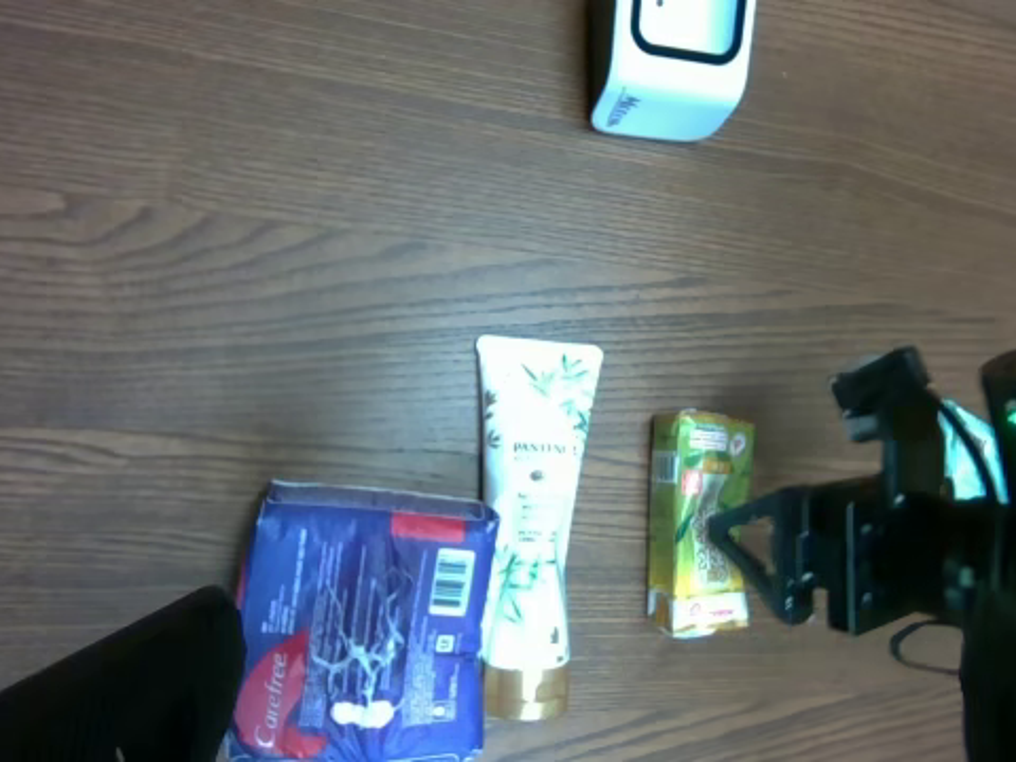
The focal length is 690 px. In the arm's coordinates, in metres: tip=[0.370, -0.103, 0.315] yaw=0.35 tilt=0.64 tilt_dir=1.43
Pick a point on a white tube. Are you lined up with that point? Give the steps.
White tube: at (538, 373)
Where the gripper would land if it went straight down: (409, 497)
Gap right in the image: about 0.073 m
Gap up in the image: about 0.072 m
Image right, in the arm's axes = (cos(yaw), sin(yaw)) = (cos(0.35), sin(0.35)) = (0.939, 0.343)
Image up, in the arm's axes = (-sin(yaw), cos(yaw)) = (-0.343, 0.939)
Move = gap right * image right + gap up * image up = 0.073 * (0.939, 0.343) + 0.072 * (-0.343, 0.939) = (0.044, 0.093) m
Goal = tip + move = (0.370, -0.103) + (0.044, 0.093) = (0.414, -0.010) m
Length of the move = sqrt(0.044^2 + 0.093^2) = 0.103 m
Lined up (within 0.02 m)? 0.103 >= 0.02, so no
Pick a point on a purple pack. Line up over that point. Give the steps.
Purple pack: at (365, 574)
Where the gripper would land if it went straight down: (409, 497)
Gap right in the image: about -0.022 m
Gap up in the image: about -0.036 m
Image right, in the arm's axes = (cos(yaw), sin(yaw)) = (cos(0.35), sin(0.35)) = (0.939, 0.343)
Image up, in the arm's axes = (-sin(yaw), cos(yaw)) = (-0.343, 0.939)
Move = gap right * image right + gap up * image up = -0.022 * (0.939, 0.343) + (-0.036) * (-0.343, 0.939) = (-0.008, -0.041) m
Goal = tip + move = (0.370, -0.103) + (-0.008, -0.041) = (0.362, -0.144) m
Length of the move = sqrt((-0.008)^2 + (-0.041)^2) = 0.042 m
Already lined up (within 0.02 m)? 0.042 >= 0.02, so no
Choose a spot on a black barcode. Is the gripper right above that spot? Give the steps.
Black barcode: at (449, 595)
Where the gripper would land if it went straight down: (409, 497)
Gap right in the image: about 0.020 m
Gap up in the image: about -0.048 m
Image right, in the arm's axes = (cos(yaw), sin(yaw)) = (cos(0.35), sin(0.35)) = (0.939, 0.343)
Image up, in the arm's axes = (-sin(yaw), cos(yaw)) = (-0.343, 0.939)
Move = gap right * image right + gap up * image up = 0.020 * (0.939, 0.343) + (-0.048) * (-0.343, 0.939) = (0.035, -0.038) m
Goal = tip + move = (0.370, -0.103) + (0.035, -0.038) = (0.405, -0.141) m
Length of the move = sqrt(0.035^2 + (-0.038)^2) = 0.052 m
Lined up (within 0.02 m)? 0.052 >= 0.02, so no
